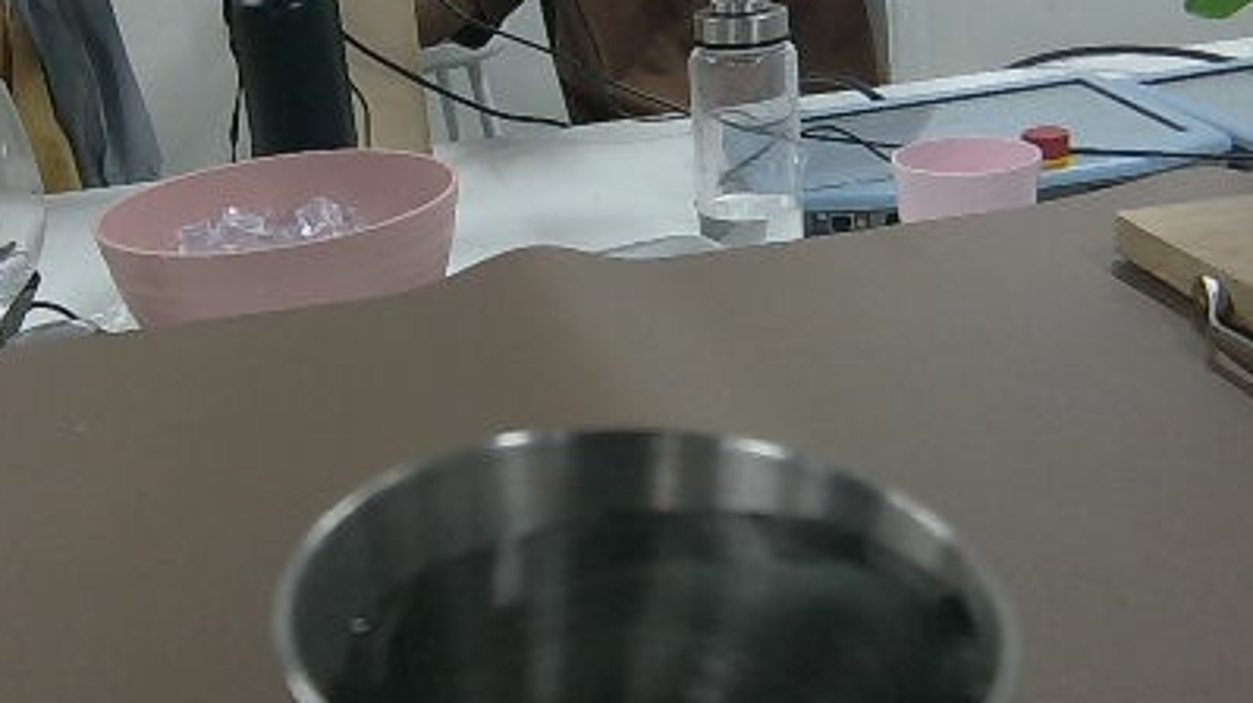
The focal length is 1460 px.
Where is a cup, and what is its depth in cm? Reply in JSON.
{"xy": [962, 174], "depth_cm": 81.1}
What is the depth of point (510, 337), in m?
0.532
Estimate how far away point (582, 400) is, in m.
0.474
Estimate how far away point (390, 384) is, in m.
0.502
